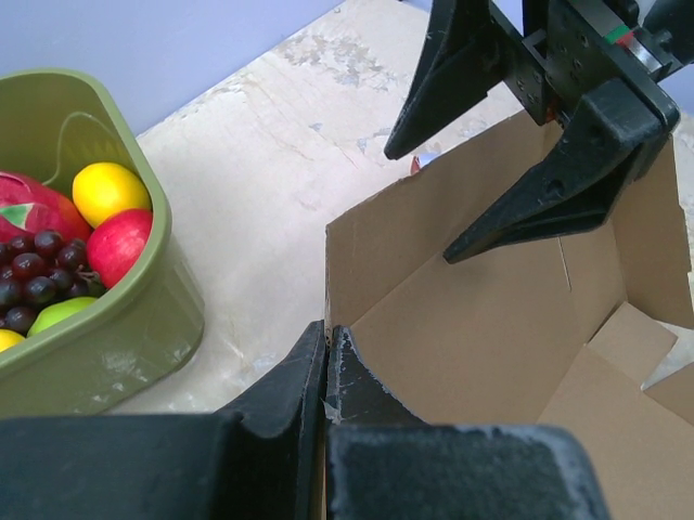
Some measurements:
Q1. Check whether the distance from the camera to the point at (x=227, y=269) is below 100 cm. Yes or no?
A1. Yes

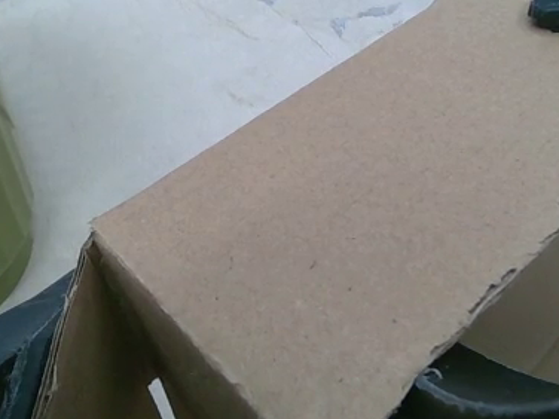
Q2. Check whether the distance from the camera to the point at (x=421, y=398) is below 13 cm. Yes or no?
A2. Yes

